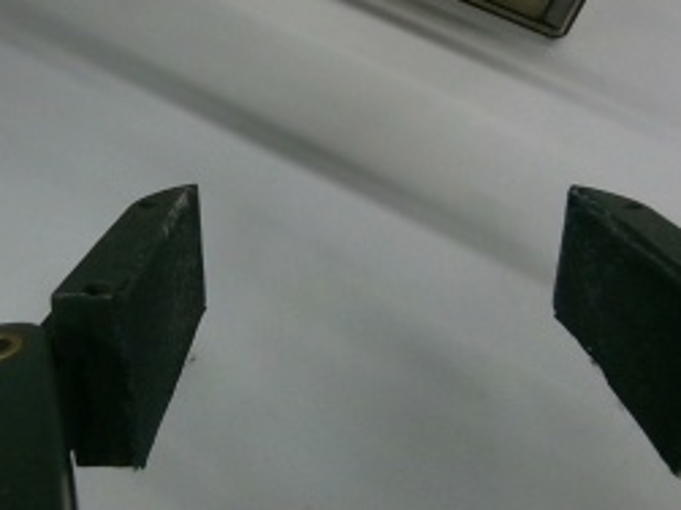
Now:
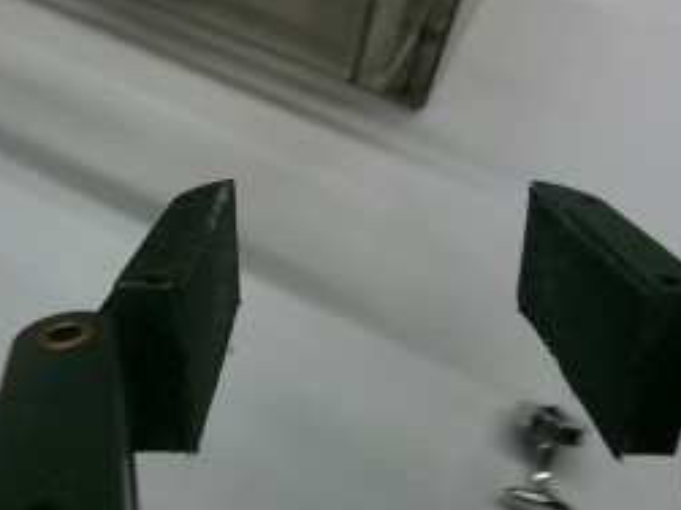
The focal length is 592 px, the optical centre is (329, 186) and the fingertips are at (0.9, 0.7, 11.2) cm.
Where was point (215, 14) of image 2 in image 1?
out of view
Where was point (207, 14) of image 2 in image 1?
out of view
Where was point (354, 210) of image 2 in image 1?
[495, 143]
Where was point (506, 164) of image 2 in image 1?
[655, 103]
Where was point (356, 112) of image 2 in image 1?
[487, 38]
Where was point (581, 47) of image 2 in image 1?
out of view
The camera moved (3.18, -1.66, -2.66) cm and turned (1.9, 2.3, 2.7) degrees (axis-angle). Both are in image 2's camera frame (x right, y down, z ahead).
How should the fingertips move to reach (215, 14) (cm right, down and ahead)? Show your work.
Same point in image 1: out of view, so can't triangulate
Estimated depth ≈ 23.7 cm
Right of the camera = (x − centre x) × depth / focal length = (215 − 329) × 23.7 / 592 = -4.6 cm
Down from the camera = (y − centre y) × depth / focal length = (14 − 186) × 23.7 / 592 = -6.9 cm
Offset = (right, down, depth) − fingertips = (-4.6, -6.9, 23.7) − (0.9, 0.7, 11.2) = (-5.5, -7.6, 12.5) cm
Between the fingers? no
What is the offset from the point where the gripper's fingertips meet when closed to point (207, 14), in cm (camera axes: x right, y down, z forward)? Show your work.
Same point in image 1: out of view, so can't triangulate
Estimated depth ≈ 23.9 cm
Right of the camera = (x − centre x) × depth / focal length = (207 − 329) × 23.9 / 592 = -4.9 cm
Down from the camera = (y − centre y) × depth / focal length = (14 − 186) × 23.9 / 592 = -6.9 cm
Offset = (right, down, depth) − fingertips = (-4.9, -6.9, 23.9) − (0.9, 0.7, 11.2) = (-5.8, -7.6, 12.7) cm
Between the fingers? no
